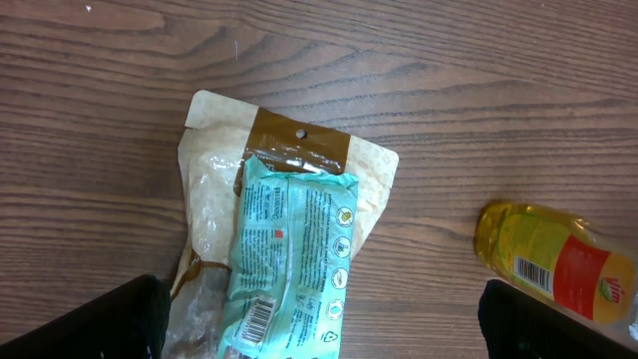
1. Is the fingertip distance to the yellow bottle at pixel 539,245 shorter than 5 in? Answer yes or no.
No
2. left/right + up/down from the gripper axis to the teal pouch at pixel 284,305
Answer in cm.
To line the gripper up with the teal pouch at pixel 284,305 in its own frame, it should move 2.1 cm to the left and 8.4 cm down.
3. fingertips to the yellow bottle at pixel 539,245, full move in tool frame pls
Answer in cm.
It's 14.8 cm to the right, 6.2 cm down and 10.4 cm forward.
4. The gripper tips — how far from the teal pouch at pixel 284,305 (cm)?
It's 11.4 cm.
